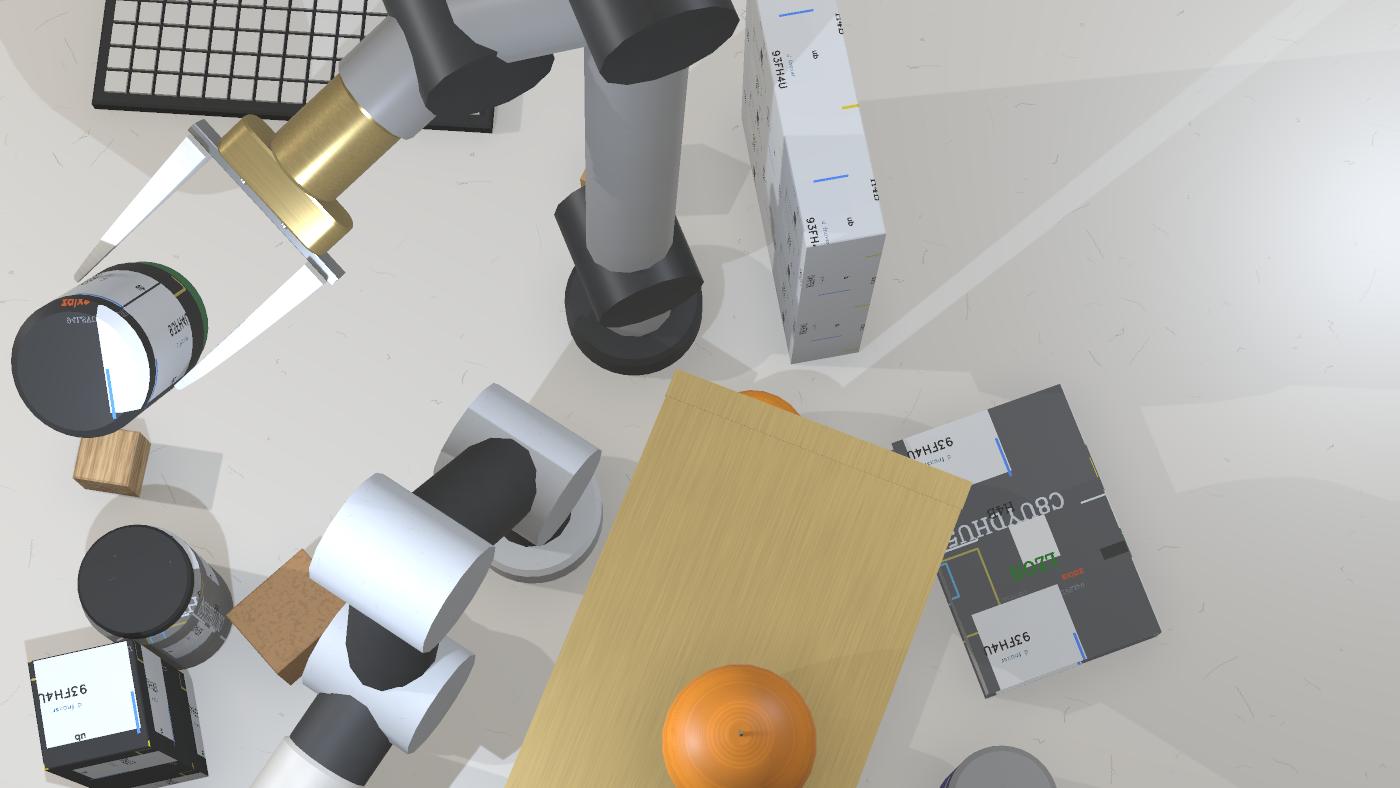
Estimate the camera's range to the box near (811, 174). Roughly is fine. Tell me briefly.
I'd say 1.6 metres.

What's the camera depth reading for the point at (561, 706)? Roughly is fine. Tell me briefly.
Maybe 1.4 metres.

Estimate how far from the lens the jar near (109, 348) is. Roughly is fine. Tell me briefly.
It's 1.4 metres away.

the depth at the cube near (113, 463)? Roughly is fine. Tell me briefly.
Roughly 1.8 metres from the viewpoint.

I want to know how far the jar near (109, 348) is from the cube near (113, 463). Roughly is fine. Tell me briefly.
That's roughly 0.4 metres.

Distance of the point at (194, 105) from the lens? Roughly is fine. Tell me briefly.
Around 1.9 metres.

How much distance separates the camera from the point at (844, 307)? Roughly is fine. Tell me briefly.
Approximately 1.7 metres.

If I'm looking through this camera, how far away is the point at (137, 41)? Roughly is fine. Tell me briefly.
I'd estimate 1.9 metres.

